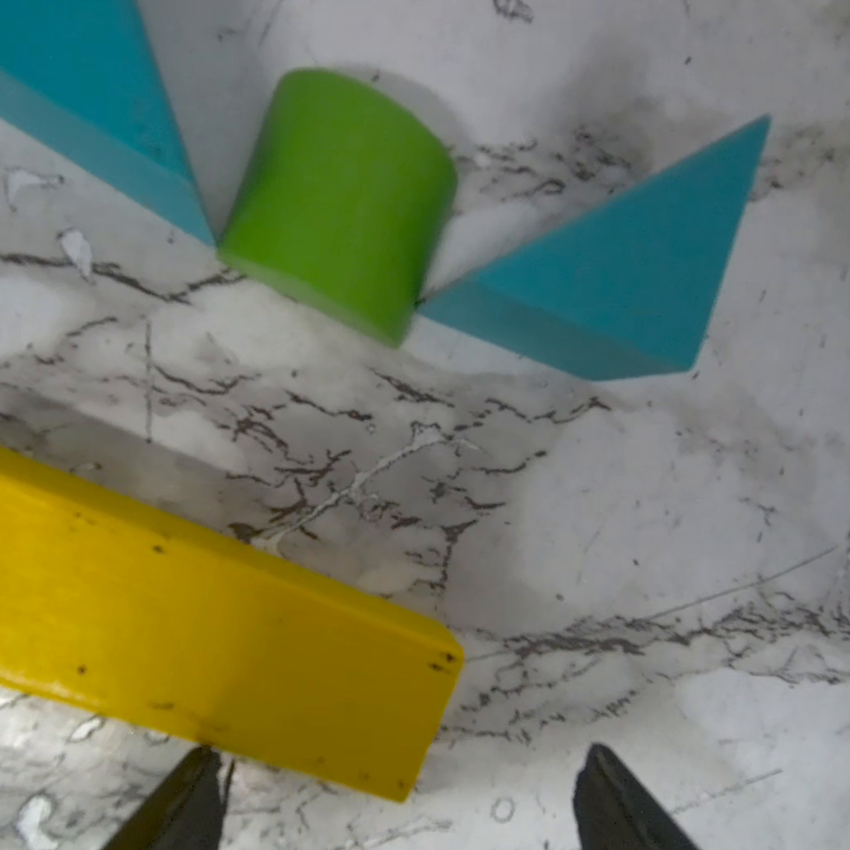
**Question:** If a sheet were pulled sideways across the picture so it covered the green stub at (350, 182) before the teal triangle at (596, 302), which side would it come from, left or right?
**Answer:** left

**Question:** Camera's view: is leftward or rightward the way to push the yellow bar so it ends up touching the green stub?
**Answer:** rightward

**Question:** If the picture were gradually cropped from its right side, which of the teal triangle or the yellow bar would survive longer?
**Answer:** the yellow bar

